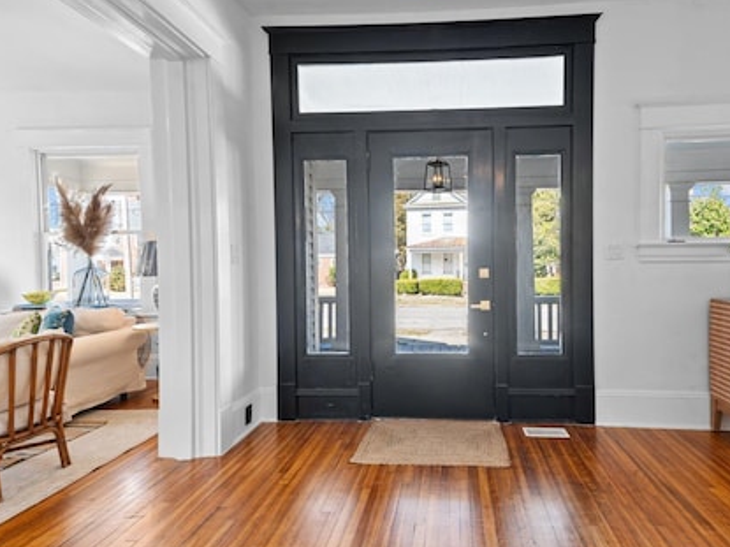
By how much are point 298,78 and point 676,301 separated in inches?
129

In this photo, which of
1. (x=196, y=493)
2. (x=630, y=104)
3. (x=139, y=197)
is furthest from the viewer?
(x=139, y=197)

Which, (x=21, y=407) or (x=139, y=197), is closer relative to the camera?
(x=21, y=407)

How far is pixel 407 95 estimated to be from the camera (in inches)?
140

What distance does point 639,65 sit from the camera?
10.3 feet

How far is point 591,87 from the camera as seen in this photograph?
3230 millimetres

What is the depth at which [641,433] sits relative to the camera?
3098mm

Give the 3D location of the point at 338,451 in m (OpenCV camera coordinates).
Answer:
(-0.14, 1.13, 3.11)

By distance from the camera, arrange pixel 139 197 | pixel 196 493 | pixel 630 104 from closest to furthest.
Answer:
1. pixel 196 493
2. pixel 630 104
3. pixel 139 197

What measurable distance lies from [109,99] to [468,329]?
437cm

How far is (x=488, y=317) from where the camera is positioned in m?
3.50

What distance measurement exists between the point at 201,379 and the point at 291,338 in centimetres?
79

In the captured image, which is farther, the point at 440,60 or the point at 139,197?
the point at 139,197

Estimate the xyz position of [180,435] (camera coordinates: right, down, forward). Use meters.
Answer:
(-1.11, 1.00, 3.14)

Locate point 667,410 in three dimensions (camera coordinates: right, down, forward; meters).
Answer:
(2.19, 0.99, 3.18)

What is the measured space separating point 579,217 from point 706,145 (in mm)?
1065

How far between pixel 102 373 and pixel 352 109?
9.73 ft

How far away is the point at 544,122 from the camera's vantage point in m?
3.33

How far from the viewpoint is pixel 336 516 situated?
7.61ft

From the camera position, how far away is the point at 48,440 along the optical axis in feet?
10.9

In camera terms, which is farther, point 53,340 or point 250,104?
point 250,104

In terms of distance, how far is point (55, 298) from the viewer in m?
5.39

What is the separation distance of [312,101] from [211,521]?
285cm
